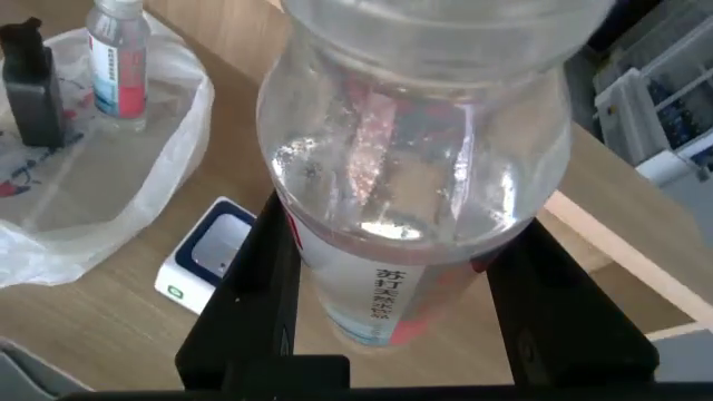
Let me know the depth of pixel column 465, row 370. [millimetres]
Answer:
548 mm
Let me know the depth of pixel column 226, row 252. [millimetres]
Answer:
448 mm
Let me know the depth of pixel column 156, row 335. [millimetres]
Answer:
376 mm
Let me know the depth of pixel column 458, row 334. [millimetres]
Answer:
576 mm
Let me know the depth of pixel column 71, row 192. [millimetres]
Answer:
411 mm
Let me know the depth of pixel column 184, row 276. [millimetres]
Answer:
390 mm
